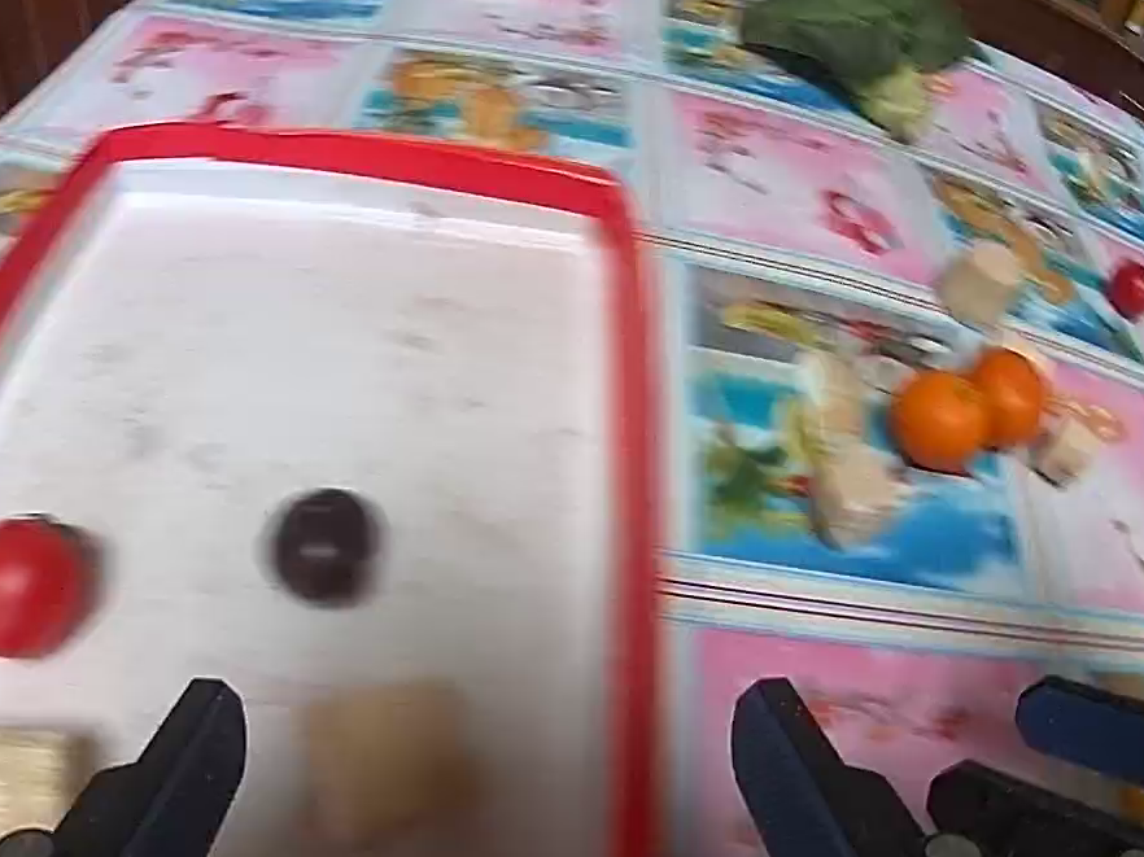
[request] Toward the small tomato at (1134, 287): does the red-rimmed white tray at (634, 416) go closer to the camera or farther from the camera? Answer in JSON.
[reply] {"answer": "farther"}
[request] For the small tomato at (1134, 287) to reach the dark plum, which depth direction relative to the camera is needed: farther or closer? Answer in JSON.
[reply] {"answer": "closer"}
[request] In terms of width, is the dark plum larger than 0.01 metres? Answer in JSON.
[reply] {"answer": true}
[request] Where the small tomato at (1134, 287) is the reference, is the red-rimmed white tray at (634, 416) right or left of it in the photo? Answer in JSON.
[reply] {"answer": "left"}
